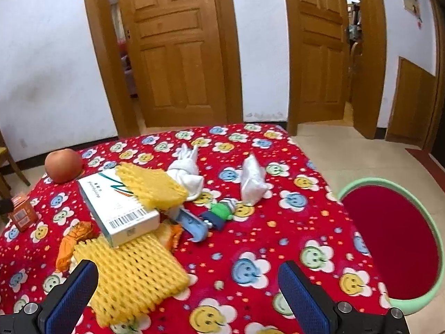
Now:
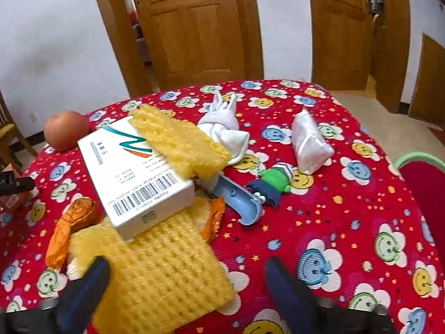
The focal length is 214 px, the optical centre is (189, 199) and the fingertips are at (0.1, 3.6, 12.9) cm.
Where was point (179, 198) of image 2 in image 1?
[150, 222]
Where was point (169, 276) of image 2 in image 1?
[141, 272]
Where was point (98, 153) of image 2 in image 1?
[95, 190]
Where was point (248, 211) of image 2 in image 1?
[199, 233]
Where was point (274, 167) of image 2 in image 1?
[221, 201]
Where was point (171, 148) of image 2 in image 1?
[145, 191]
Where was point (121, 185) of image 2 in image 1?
[115, 211]
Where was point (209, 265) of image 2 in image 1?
[166, 264]
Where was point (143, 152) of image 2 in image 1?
[127, 193]
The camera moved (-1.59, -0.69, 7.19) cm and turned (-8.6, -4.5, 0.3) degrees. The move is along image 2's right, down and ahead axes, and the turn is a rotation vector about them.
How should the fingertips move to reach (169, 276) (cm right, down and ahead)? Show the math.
Match in image 1: (141, 272)
Lens distortion: too large to triangulate
Estimated depth ~ 10.5 cm
Right of the camera ~ -1.1 cm
Down from the camera ~ 4.0 cm
Offset = (right, down, depth) - fingertips = (-1.1, 4.0, 10.5) - (0.1, 3.6, 12.9) = (-1.2, 0.4, -2.4) cm
Is that point where the fingertips would close? yes
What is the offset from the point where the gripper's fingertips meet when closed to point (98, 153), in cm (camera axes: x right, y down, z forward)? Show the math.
Match in image 1: (95, 190)
Lens distortion: too large to triangulate
Estimated depth ~ 12.7 cm
Right of the camera ~ -5.9 cm
Down from the camera ~ -3.0 cm
Offset = (right, down, depth) - fingertips = (-5.9, -3.0, 12.7) - (0.1, 3.6, 12.9) = (-6.0, -6.6, -0.2) cm
Is that point where the fingertips would close? no
